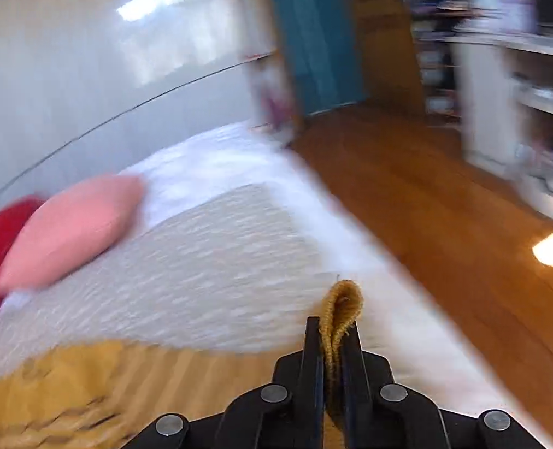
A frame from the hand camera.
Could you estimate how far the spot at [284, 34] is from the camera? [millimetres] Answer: 2759 mm
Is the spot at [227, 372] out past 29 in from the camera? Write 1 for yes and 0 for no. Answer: 0
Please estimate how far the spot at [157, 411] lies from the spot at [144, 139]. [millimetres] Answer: 2035 mm
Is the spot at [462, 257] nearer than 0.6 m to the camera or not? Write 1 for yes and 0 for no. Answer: 0
